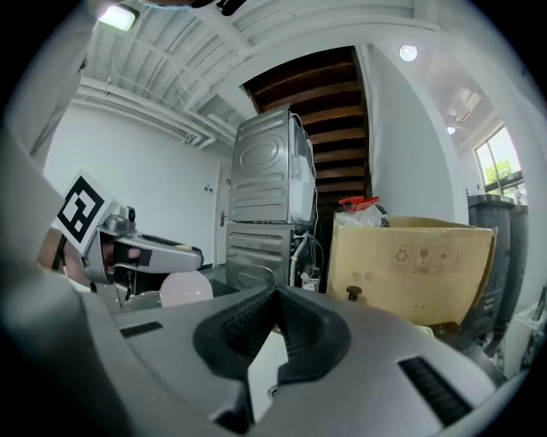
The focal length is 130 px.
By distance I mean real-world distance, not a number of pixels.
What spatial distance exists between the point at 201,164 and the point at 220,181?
50.0cm

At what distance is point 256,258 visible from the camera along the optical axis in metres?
0.770

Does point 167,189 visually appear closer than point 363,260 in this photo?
No

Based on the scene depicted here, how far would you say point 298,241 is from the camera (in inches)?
28.81

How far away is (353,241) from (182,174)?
96.48 inches

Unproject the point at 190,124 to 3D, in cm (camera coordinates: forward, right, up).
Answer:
(137.7, -120.9, 138.6)

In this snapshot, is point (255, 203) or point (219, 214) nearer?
point (255, 203)

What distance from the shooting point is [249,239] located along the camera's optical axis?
801 millimetres

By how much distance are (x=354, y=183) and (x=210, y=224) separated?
2609mm

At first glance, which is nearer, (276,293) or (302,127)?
(276,293)

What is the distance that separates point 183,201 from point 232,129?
1406mm

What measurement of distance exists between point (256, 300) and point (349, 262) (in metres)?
0.313

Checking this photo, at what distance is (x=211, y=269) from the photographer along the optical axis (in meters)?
2.269

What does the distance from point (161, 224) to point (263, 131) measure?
1935 millimetres

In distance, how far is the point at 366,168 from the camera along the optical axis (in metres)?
1.518

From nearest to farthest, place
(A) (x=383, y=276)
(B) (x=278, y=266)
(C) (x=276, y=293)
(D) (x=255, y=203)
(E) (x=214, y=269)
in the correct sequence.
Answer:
(C) (x=276, y=293) → (A) (x=383, y=276) → (B) (x=278, y=266) → (D) (x=255, y=203) → (E) (x=214, y=269)

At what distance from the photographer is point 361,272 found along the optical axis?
287mm

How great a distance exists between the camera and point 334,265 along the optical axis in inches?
13.31

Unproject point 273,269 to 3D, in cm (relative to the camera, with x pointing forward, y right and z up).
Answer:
(71.3, -0.9, -27.2)

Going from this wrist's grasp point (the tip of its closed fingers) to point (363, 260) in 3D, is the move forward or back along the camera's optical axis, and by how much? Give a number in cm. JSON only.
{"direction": "forward", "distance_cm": 17.9}

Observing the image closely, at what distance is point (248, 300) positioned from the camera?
0.249 feet

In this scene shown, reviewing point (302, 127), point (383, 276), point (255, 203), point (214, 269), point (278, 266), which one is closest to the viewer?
point (383, 276)

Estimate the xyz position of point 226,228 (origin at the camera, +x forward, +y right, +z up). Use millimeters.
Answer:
(2625, -1042, -139)

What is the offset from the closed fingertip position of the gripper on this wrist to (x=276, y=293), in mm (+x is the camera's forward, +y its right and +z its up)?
(-6, 8, -7)

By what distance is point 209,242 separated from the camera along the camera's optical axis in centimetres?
231.0

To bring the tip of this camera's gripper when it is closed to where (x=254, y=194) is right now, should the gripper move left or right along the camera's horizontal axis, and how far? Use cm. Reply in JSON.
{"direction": "left", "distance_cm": 12.7}

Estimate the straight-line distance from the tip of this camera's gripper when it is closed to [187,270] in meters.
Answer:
0.108
